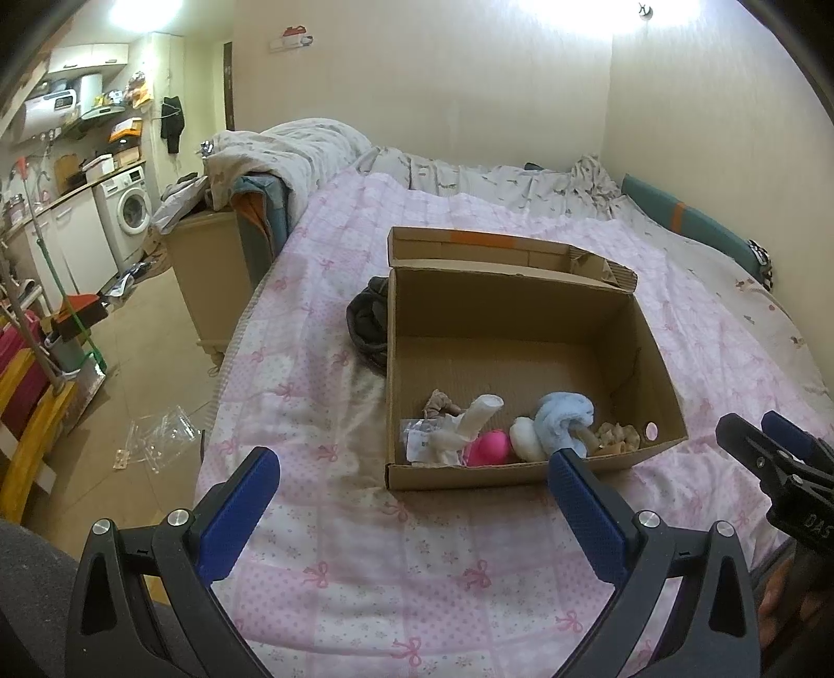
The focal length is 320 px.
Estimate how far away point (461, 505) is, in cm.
25.7
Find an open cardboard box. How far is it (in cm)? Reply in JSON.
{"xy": [522, 312], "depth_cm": 34.4}
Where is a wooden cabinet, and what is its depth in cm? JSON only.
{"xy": [214, 265], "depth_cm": 73.7}
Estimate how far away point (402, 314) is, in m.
0.34
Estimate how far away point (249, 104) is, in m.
1.14
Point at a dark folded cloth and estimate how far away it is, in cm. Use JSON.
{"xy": [368, 323], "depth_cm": 39.4}
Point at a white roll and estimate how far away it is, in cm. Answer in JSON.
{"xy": [480, 418], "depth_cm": 24.8}
